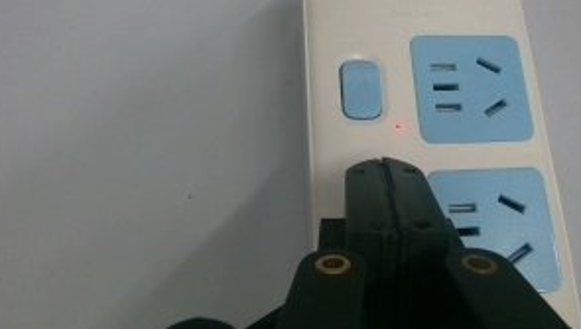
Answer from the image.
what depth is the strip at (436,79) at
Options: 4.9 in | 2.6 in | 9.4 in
4.9 in

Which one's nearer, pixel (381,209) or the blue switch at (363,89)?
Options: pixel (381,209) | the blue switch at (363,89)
pixel (381,209)

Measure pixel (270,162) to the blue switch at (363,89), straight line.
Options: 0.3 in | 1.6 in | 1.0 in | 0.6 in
1.6 in

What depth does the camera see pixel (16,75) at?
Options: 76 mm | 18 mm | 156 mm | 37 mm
156 mm

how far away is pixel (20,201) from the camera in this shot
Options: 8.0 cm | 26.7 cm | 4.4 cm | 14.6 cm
14.6 cm

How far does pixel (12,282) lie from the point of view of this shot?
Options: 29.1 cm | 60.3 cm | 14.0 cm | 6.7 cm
14.0 cm

